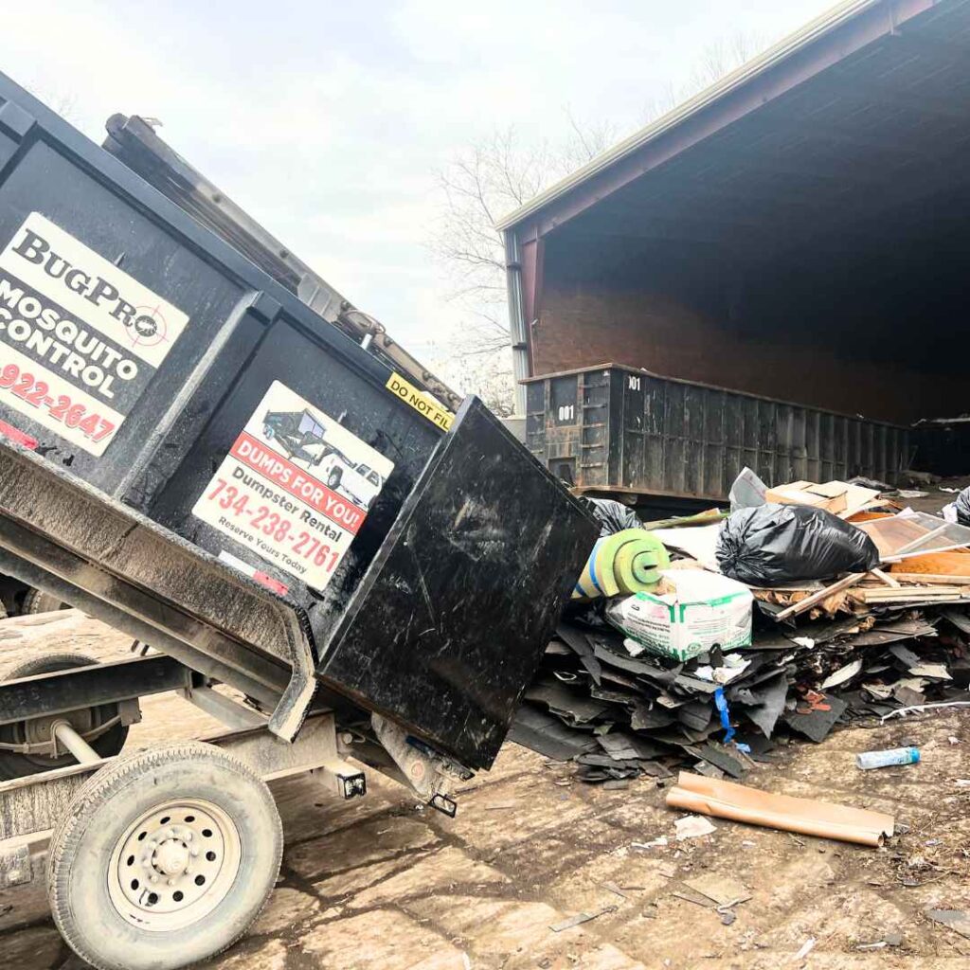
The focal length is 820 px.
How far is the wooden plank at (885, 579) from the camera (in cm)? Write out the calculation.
Edges: (872, 569), (899, 588)
Real size ≈ 22.3 cm
Size in the image = √((899 - 872)² + (588 - 569)²) = 33 px
Depth = focal length × real size / size in the image = 820 × 22.3 / 33 = 554.1 cm
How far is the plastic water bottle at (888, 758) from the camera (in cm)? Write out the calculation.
Edges: (856, 762), (920, 754)
Real size ≈ 33.1 cm
Size in the image = √((920 - 856)² + (762 - 754)²) = 64 px
Depth = focal length × real size / size in the image = 820 × 33.1 / 64 = 424.1 cm
